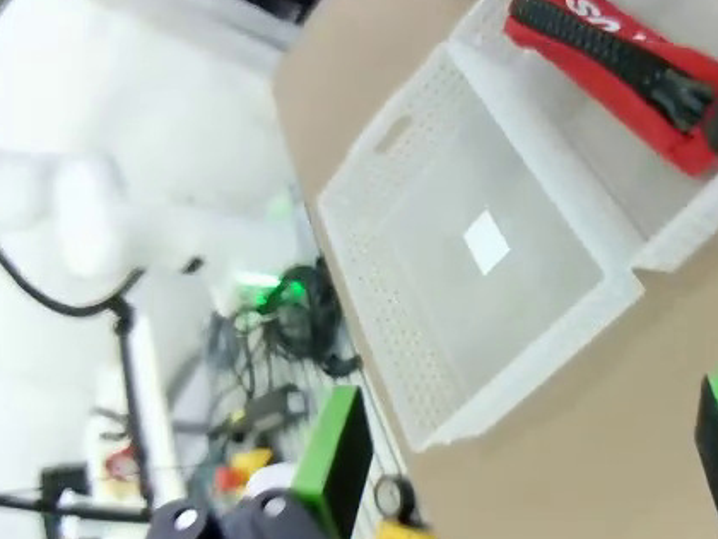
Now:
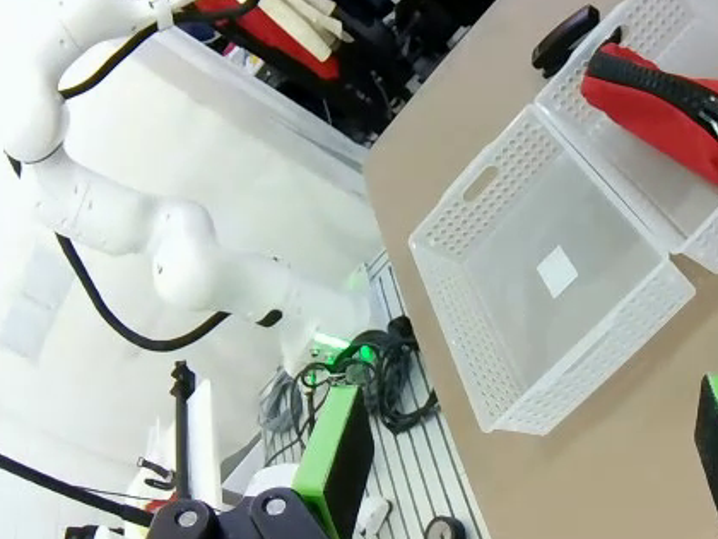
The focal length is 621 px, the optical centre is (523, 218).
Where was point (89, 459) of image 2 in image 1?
[50, 386]
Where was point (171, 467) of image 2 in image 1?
[123, 411]
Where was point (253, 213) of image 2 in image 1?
[177, 114]
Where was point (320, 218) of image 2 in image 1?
[247, 109]
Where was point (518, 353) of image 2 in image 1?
[449, 335]
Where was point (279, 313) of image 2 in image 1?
[199, 261]
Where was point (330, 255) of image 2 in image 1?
[261, 146]
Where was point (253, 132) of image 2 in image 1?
[168, 30]
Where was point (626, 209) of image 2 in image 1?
[562, 202]
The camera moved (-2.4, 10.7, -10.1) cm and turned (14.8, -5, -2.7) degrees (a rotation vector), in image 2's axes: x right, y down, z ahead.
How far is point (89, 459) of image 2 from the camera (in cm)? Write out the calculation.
In image 1: (50, 386)
Lens distortion: too large to triangulate
Estimated depth ≈ 209.7 cm
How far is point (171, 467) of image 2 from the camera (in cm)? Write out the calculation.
In image 1: (123, 411)
Lens distortion: too large to triangulate
Estimated depth ≈ 114.6 cm
